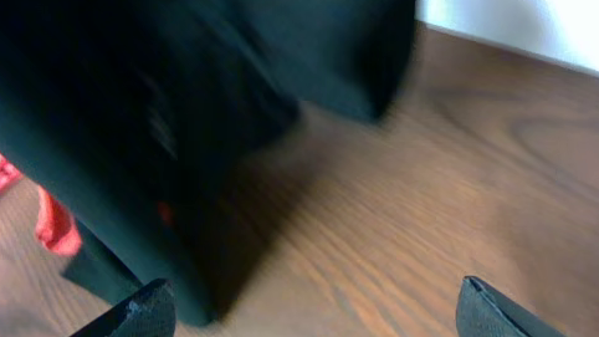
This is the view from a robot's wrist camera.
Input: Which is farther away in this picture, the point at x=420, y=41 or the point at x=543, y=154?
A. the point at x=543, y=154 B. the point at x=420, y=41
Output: B
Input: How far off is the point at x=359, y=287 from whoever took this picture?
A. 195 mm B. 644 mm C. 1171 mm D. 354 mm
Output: D
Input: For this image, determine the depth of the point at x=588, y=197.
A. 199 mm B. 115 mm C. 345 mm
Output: C
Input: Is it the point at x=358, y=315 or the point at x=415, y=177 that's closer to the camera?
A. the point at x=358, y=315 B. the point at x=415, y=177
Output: A
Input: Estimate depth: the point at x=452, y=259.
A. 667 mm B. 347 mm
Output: B
